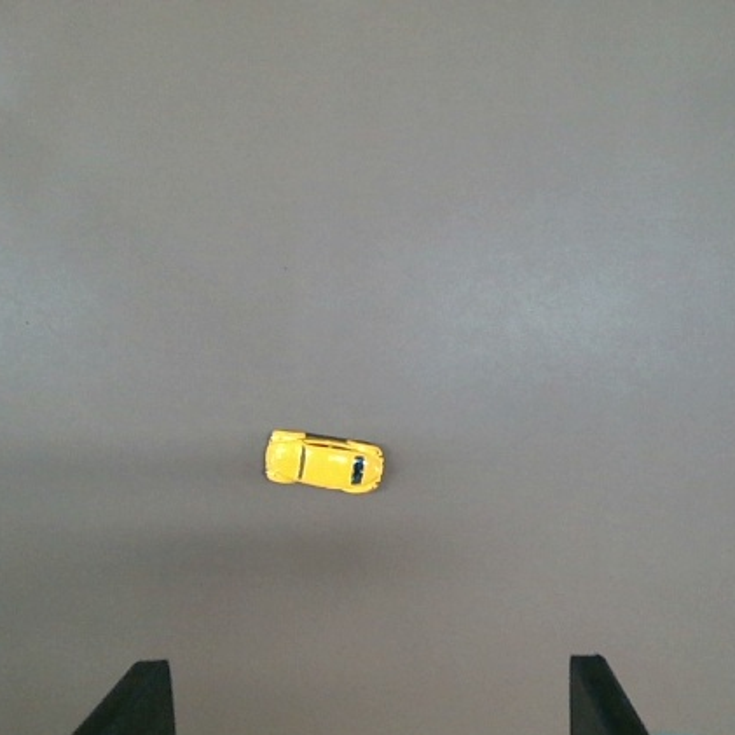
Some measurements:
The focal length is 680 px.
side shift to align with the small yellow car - 0.087 meters to the left
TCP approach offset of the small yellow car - 0.420 meters
